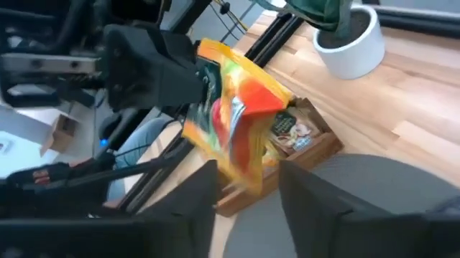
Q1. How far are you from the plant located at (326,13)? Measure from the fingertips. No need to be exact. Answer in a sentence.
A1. The Euclidean distance from the gripper fingertips to the plant located at (326,13) is 31 centimetres.

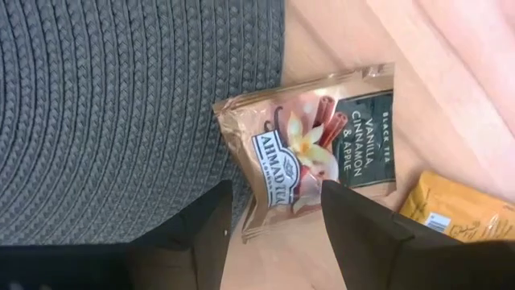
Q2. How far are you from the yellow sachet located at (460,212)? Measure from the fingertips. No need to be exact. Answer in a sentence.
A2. The Euclidean distance from the gripper fingertips to the yellow sachet located at (460,212) is 10 centimetres.

